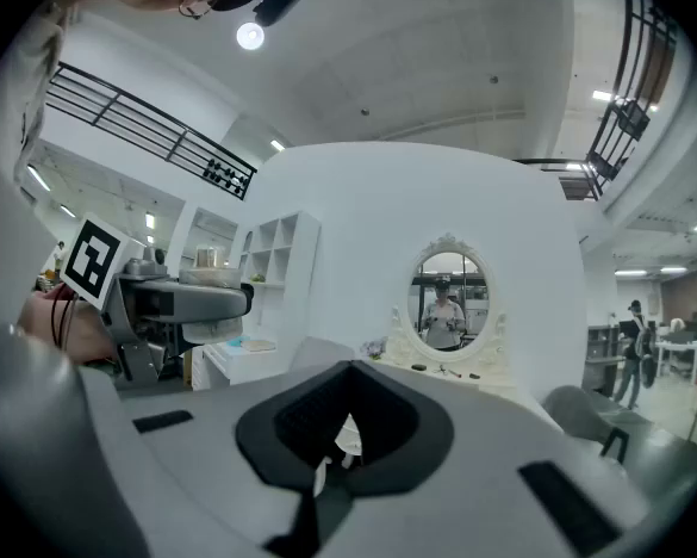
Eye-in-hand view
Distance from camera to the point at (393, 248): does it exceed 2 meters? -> No
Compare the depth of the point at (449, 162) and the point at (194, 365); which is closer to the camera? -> point at (449, 162)
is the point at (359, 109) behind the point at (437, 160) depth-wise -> Yes
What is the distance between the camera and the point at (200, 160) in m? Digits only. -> 2.52
